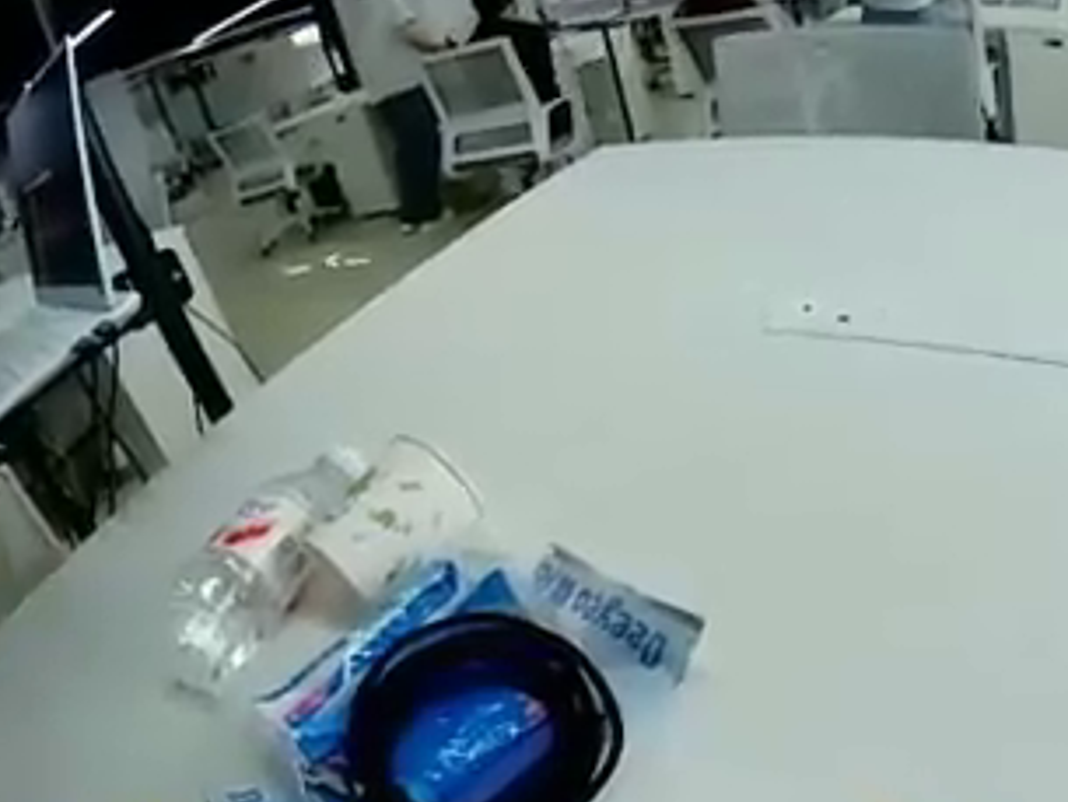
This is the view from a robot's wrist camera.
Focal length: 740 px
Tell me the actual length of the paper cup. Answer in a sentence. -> Lengthwise, the paper cup comes in at around 8.4 centimetres.
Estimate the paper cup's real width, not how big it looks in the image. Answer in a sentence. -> The breadth of the paper cup is about 5.2 centimetres.
